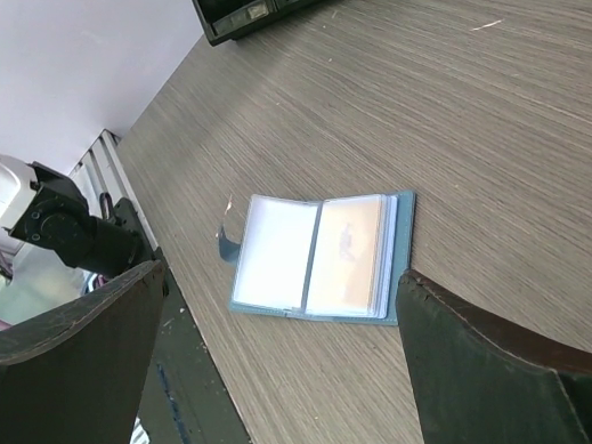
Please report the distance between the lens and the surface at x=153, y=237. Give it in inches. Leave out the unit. 21.4
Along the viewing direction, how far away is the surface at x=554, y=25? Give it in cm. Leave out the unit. 32.9
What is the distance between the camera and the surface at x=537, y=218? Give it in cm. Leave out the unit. 28.4
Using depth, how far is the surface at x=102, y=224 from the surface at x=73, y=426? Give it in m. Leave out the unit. 0.450
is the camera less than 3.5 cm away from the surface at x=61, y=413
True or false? false
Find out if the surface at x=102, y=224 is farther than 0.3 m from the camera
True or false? true
